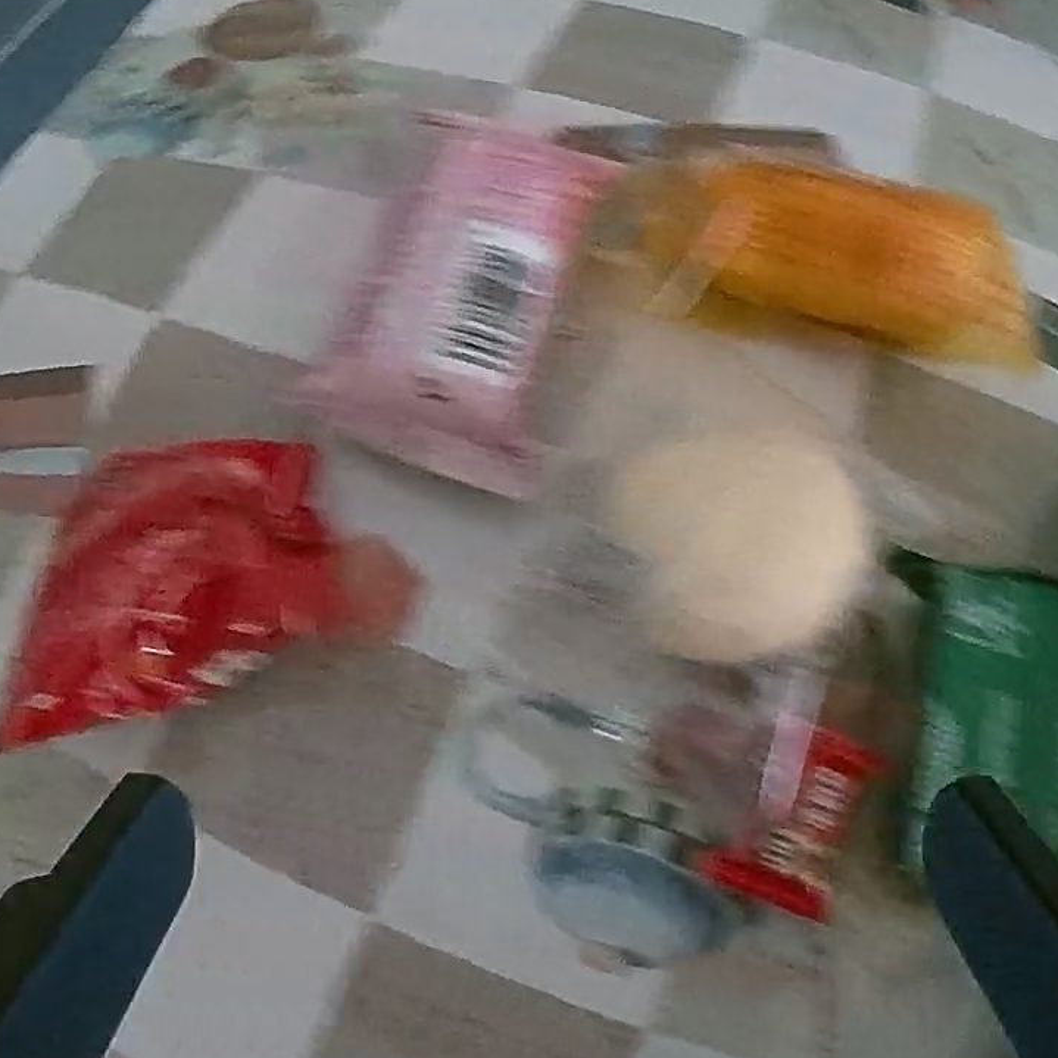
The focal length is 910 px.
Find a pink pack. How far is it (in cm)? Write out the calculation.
Position in the image: (470, 293)
Endpoints: (365, 265), (549, 324)
Span in the image = sqrt((549 - 365)^2 + (324 - 265)^2) = 193 px
Actual span: about 4.7 cm
Depth = focal length * actual span / span in the image = 910 * 4.7 / 193 = 22.2 cm
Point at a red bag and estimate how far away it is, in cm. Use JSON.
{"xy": [161, 595], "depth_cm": 17.8}
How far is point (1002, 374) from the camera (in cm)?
23.1
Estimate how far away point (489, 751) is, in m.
0.199
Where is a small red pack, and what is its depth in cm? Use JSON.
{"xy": [801, 823], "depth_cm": 17.4}
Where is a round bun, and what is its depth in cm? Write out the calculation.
Position in the image: (742, 536)
Endpoints: (700, 431), (790, 657)
Span in the image = sqrt((790 - 700)^2 + (657 - 431)^2) = 243 px
Actual span: about 4.9 cm
Depth = focal length * actual span / span in the image = 910 * 4.9 / 243 = 18.3 cm
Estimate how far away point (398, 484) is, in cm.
22.4
